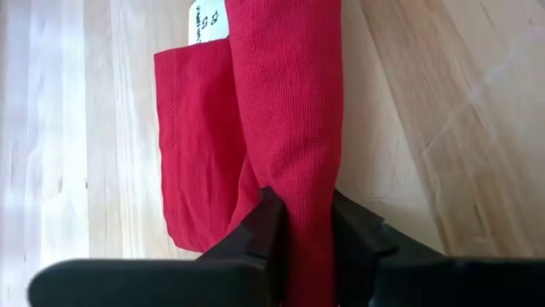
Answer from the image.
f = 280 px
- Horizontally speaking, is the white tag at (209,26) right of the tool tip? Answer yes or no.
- No.
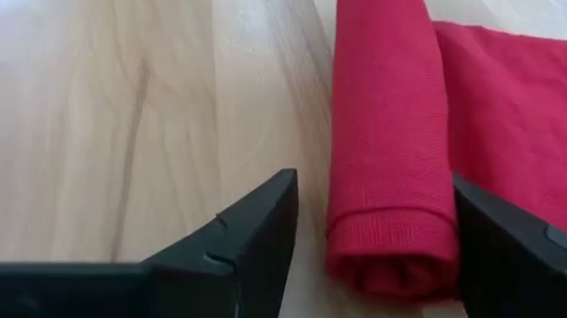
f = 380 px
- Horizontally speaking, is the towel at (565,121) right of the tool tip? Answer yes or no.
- Yes.
